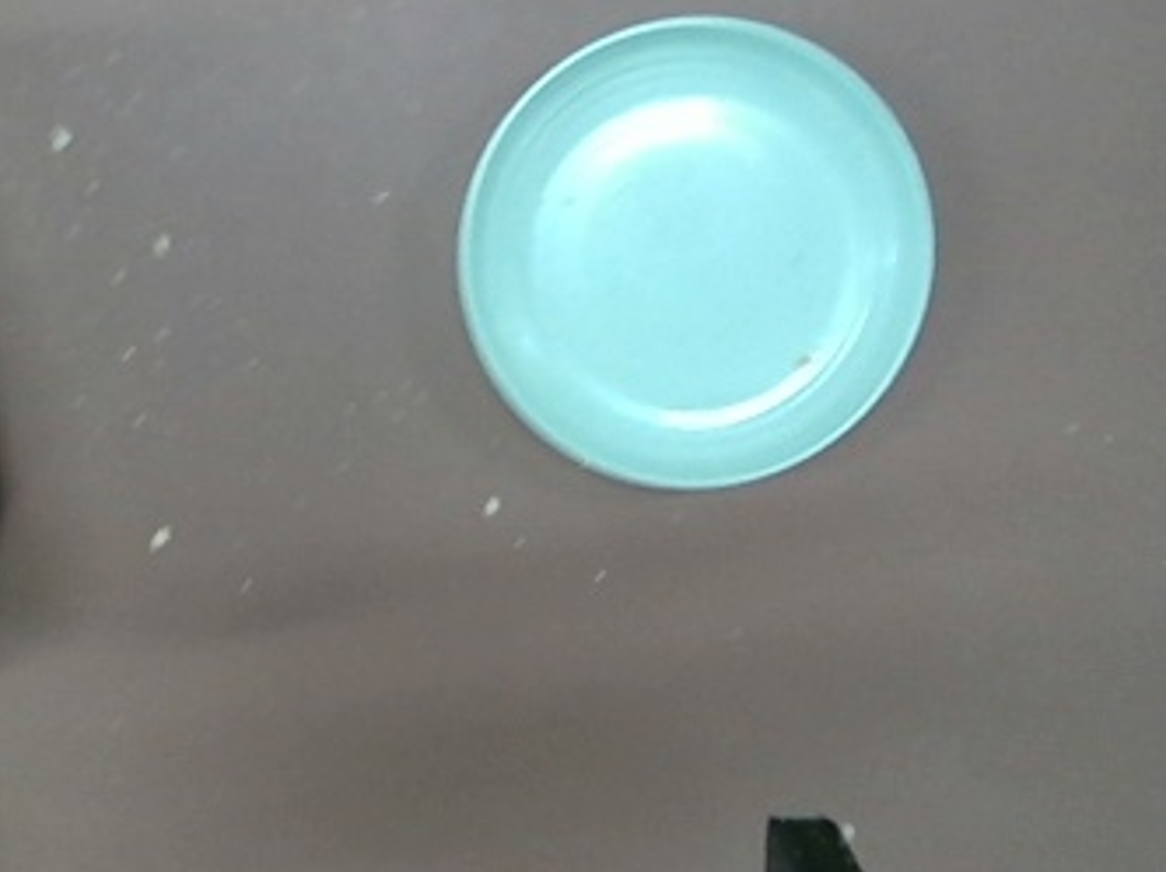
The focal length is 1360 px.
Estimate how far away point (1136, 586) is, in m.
0.599
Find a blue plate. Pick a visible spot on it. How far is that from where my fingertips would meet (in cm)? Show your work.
Where the fingertips would meet: pixel (371, 846), depth ~ 16.4 cm
Blue plate: pixel (698, 222), depth ~ 58.7 cm
Ahead = object depth - fingertip depth = 58.7 - 16.4 = 42.3 cm
Right of the fingertips ~ 11.5 cm
Down from the fingertips ~ -11.0 cm
Distance = sqrt(ahead**2 + right**2 + down**2) = sqrt(42.3**2 + 11.5**2 + (-11.0)**2) = 45.2 cm
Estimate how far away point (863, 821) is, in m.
0.613
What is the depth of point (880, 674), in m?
0.607
